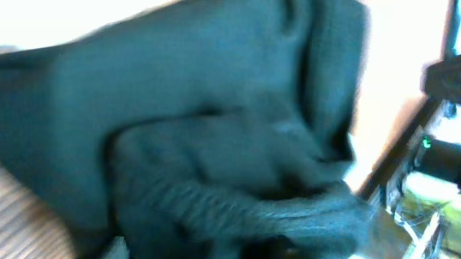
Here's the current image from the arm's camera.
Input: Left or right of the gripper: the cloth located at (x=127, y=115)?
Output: left
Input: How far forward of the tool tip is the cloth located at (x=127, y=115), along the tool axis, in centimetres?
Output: 5.2 cm
